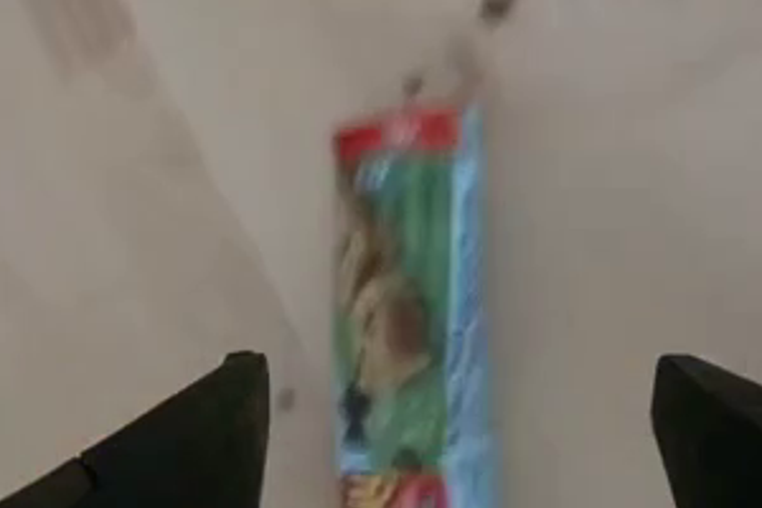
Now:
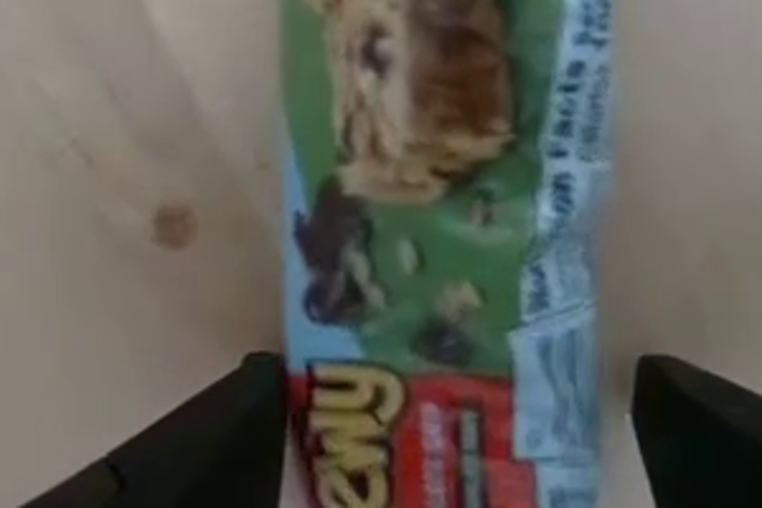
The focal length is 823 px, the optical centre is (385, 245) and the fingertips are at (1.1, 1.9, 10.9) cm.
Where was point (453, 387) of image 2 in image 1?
[415, 484]
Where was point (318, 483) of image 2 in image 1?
out of view
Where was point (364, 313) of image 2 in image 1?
[370, 446]
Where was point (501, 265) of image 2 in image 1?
[433, 422]
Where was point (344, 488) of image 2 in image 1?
out of view
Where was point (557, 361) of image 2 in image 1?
[465, 472]
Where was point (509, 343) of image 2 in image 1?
[439, 462]
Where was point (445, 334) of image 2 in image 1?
[408, 455]
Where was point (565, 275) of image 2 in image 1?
[466, 427]
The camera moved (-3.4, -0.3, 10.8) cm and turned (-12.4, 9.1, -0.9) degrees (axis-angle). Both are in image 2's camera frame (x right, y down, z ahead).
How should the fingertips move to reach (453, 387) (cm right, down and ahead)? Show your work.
Same point in image 1: (415, 484)
Lens distortion: small
Corrected for the turn = (415, 484) rotated by (12.4, -9.1, 0.9) degrees = (282, 300)
Parallax in x = 282 - 453 = -171 px
Pixels from centre = 282 - 385 = -103 px
Depth = (focal length · move right - pixels from centre · move ahead) / parallax = (823 · (-3.4) - (-103) · 10.8) / (-171) = (-2798.2 - (-1112.4)) / (-171) = -1685.8 / (-171) = 9.9 cm
Right of the camera = (x - centre x) · depth / focal length = (453 - 385) · 9.9 / 823 = 0.8 cm
Down from the camera = (y - centre y) · depth / focal length = (387 - 245) · 9.9 / 823 = 1.7 cm
Offset = (right, down, depth) - fingertips = (0.8, 1.7, 9.9) - (1.1, 1.9, 10.9) = (-0.3, -0.2, -1.0) cm
Is that point where the fingertips would close? yes
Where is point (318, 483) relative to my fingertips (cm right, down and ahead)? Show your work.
Same point in image 1: out of view, so can't triangulate
Depth by eye ≈ 10.4 cm
Right of the camera = (x - centre x) · depth / focal length = (318 - 385) · 10.4 / 823 = -0.8 cm
Down from the camera = (y - centre y) · depth / focal length = (483 - 245) · 10.4 / 823 = 3.0 cm
Offset = (right, down, depth) - fingertips = (-0.8, 3.0, 10.4) - (1.1, 1.9, 10.9) = (-1.9, 1.1, -0.5) cm
Is that point where the fingertips would close? yes
